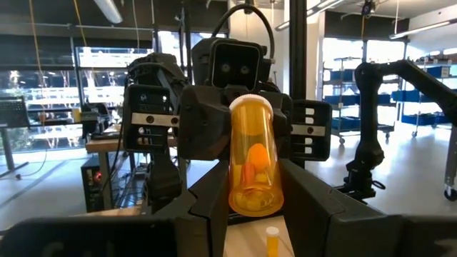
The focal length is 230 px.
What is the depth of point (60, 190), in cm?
275.9
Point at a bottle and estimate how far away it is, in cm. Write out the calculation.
Pixel: (255, 198)
Opposite edges: (230, 155), (276, 155)
Apparent size = 276 - 230 = 46 px
Real size: about 2.0 cm
Distance from the camera = focal length * real size / apparent size = 230 * 2.0 / 46 = 10.0 cm
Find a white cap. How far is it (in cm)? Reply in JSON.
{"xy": [272, 229], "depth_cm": 48.2}
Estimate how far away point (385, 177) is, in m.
2.994
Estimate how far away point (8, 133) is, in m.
3.596
